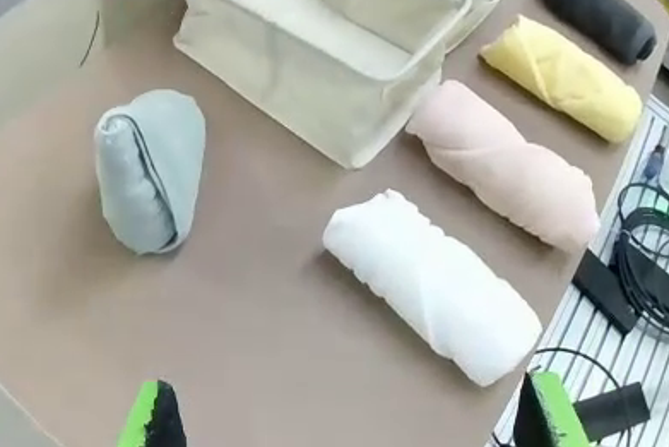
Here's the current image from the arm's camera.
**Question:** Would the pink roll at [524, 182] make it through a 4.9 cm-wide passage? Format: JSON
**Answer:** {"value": false}

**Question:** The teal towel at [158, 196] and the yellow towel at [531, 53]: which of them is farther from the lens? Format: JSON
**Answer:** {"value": "yellow towel"}

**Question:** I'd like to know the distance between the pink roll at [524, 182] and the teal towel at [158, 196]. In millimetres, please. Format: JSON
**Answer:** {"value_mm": 376}

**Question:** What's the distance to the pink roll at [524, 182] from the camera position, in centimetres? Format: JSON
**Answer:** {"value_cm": 63.8}

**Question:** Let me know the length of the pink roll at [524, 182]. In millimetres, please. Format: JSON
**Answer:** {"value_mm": 235}

